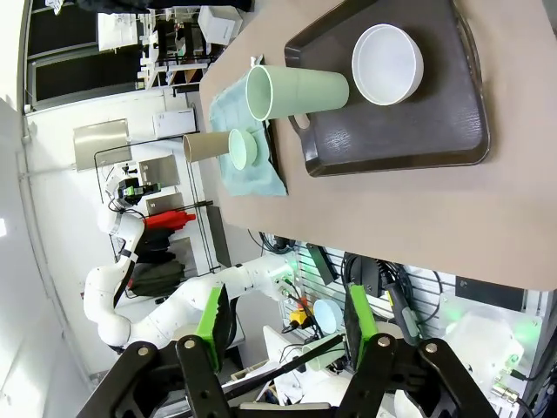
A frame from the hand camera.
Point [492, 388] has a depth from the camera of 17 in.
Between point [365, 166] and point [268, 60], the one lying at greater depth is point [268, 60].
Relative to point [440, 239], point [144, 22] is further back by 81 in.
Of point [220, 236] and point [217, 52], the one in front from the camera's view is point [217, 52].
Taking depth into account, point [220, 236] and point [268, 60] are 148 in apart.
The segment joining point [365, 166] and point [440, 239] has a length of 7 in.
